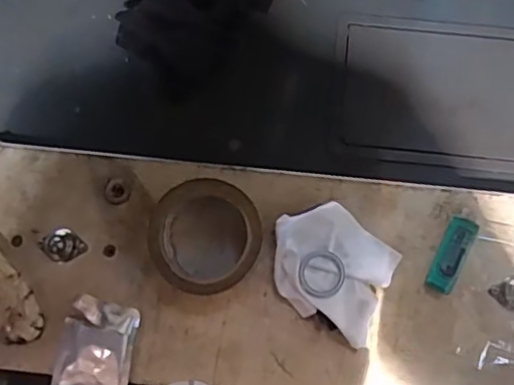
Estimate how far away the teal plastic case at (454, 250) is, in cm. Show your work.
Opposite edges: (467, 218), (435, 290)
True span ~ 7.4 cm
Span in pixels = sqrt((467 - 435)**2 + (290 - 218)**2) = 79 px
Focal length ~ 600 px
Distance = focal length * true span / span in pixels = 600 * 7.4 / 79 = 56.2 cm
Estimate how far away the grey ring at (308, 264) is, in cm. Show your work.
Opposite edges: (297, 274), (346, 274)
True span ~ 4.4 cm
Span in pixels = 346 - 297 = 49 px
Distance = focal length * true span / span in pixels = 600 * 4.4 / 49 = 53.9 cm
